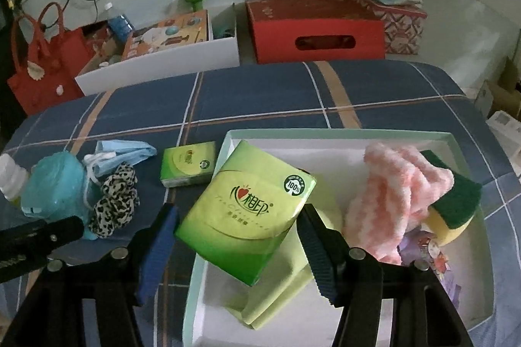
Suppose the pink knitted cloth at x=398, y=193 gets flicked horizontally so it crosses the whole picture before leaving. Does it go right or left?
Left.

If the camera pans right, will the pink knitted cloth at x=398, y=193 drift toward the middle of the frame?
Yes.

